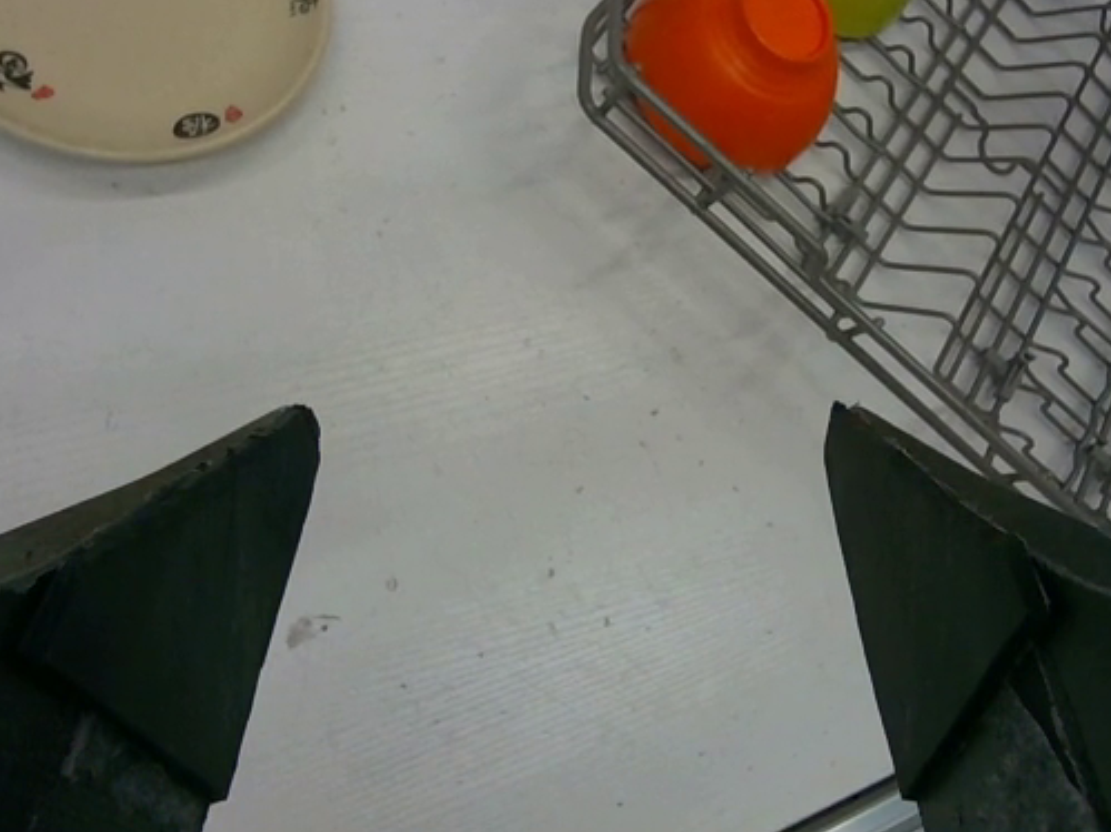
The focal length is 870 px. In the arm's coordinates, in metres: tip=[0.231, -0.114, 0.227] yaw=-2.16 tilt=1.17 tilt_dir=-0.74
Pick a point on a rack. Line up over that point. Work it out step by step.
Rack: at (864, 256)
Where the gripper would land: (390, 532)
Offset right in the image ≈ 0.234 m
Offset up in the image ≈ 0.147 m
Image right, in the arm's axes = (cos(yaw), sin(yaw)) = (cos(-2.16), sin(-2.16)) = (-0.556, -0.831)
Image up, in the arm's axes = (-sin(yaw), cos(yaw)) = (0.831, -0.556)
Move = offset right × image right + offset up × image up = 0.234 × (-0.556, -0.831) + 0.147 × (0.831, -0.556) = (-0.008, -0.276) m
Target = tip + move = (0.231, -0.114) + (-0.008, -0.276) = (0.223, -0.390) m
Distance to move = √((-0.008)² + (-0.276)²) = 0.276 m
Lined up before moving (within 0.02 m)? 0.276 ≥ 0.02, so no
